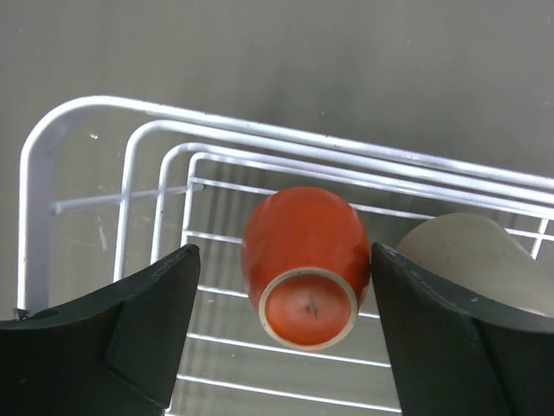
The small red-orange cup is located 1 inch from the end effector's fingertips.
